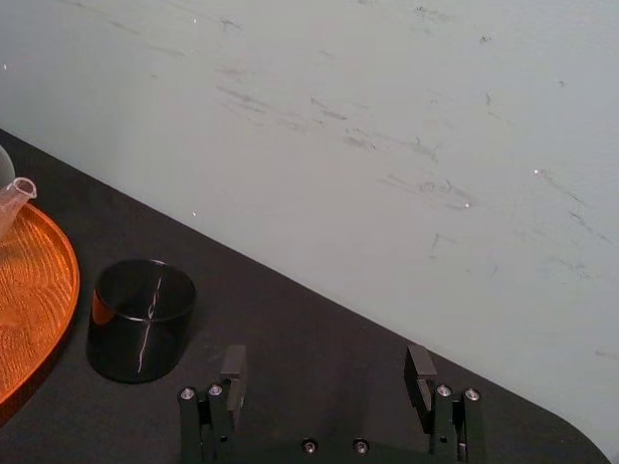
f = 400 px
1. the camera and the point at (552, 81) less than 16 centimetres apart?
No
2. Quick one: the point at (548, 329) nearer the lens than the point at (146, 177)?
Yes
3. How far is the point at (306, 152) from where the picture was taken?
40.0 centimetres
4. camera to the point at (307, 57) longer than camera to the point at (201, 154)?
No
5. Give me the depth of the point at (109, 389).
25.6 centimetres
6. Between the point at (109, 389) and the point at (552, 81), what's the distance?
39.9 centimetres
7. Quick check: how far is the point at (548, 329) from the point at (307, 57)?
34.9 centimetres
